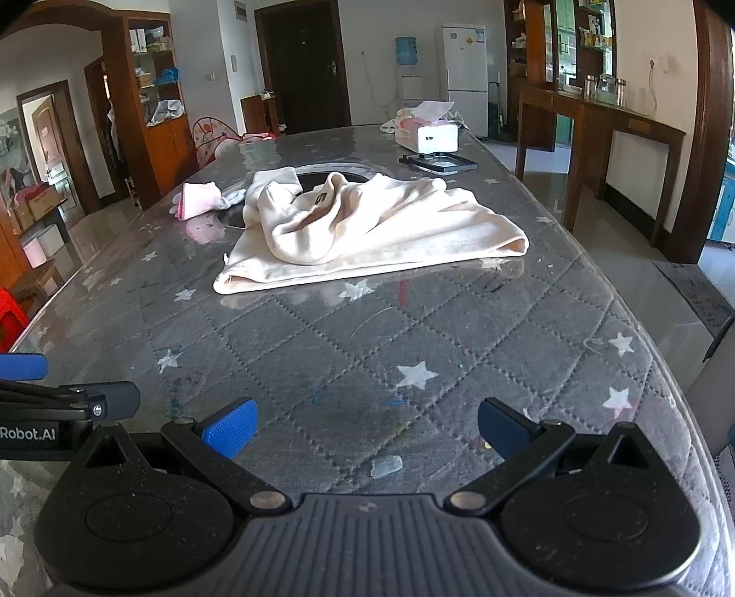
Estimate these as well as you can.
Would you say the spot at (355,40) sits under 6000 mm away from the camera?
Yes

Is the spot at (446,448) nearer to the point the photo was taken from than the spot at (492,322)?
Yes

which is deeper the spot at (554,513) or the spot at (507,451)
Tell me briefly.
The spot at (507,451), by depth.

Could you estimate how far the spot at (410,429) is from the camera? Roughly is fine. Tell me briefly.
It's roughly 174 mm from the lens.

What's the camera depth reading for the spot at (101,147)? Roughly is fine. Tell me briefly.
Roughly 2955 mm.

